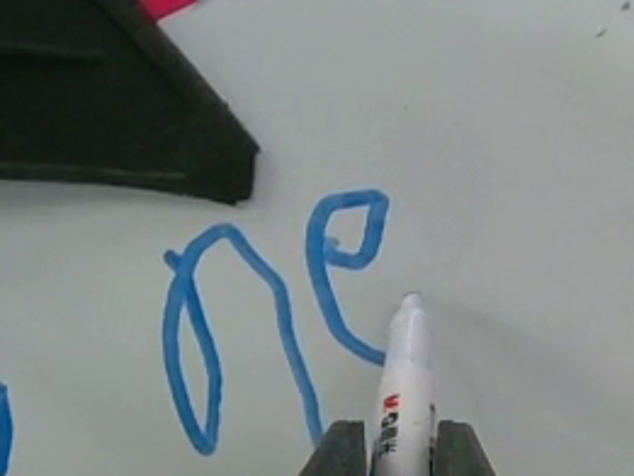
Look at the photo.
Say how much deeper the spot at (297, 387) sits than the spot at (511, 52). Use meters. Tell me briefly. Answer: Depth difference is 0.028 m.
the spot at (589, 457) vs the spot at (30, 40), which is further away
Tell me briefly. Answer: I think the spot at (589, 457).
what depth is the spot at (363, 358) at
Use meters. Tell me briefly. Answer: Roughly 0.204 m from the viewpoint.
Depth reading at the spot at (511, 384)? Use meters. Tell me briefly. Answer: The camera is 0.205 m from the spot at (511, 384).
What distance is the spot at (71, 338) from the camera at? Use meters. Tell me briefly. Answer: I'd say 0.213 m.
